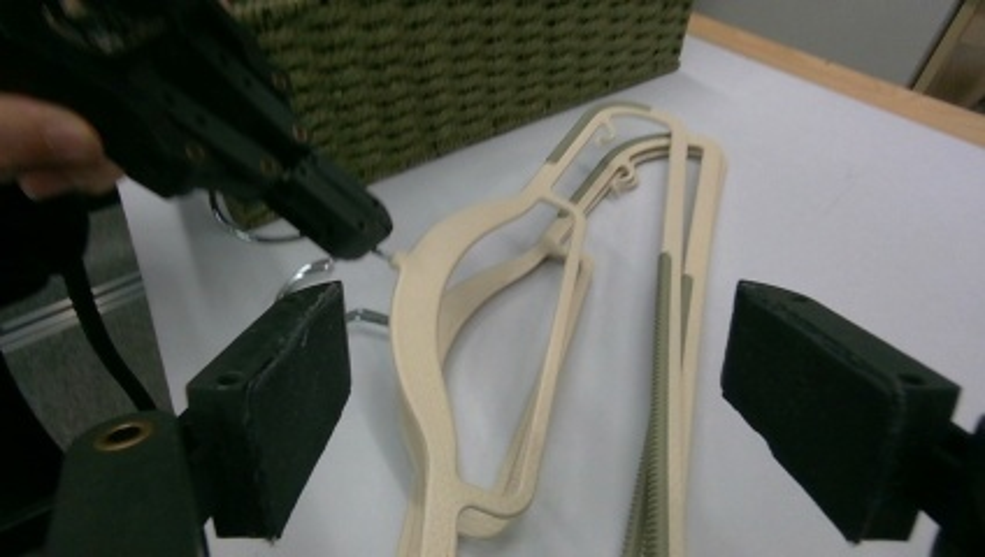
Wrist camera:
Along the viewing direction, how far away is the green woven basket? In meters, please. 0.30 m
